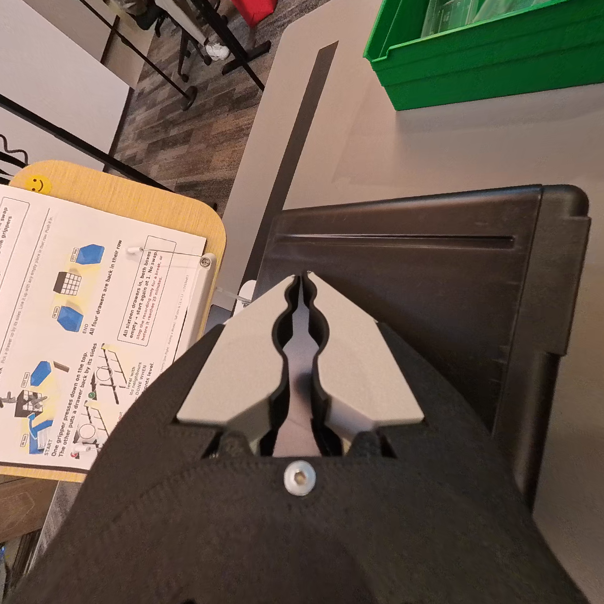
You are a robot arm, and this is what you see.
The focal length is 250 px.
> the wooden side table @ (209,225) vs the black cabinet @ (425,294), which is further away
the wooden side table
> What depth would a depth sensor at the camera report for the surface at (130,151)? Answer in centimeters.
approx. 324 centimeters
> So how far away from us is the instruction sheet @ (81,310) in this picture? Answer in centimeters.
approx. 28 centimeters
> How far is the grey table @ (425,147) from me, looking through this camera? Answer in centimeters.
approx. 36 centimeters
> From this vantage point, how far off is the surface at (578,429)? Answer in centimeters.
approx. 22 centimeters
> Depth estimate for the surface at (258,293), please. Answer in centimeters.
approx. 18 centimeters
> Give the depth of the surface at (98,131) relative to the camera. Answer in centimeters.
approx. 338 centimeters
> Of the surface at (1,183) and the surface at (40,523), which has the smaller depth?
the surface at (1,183)
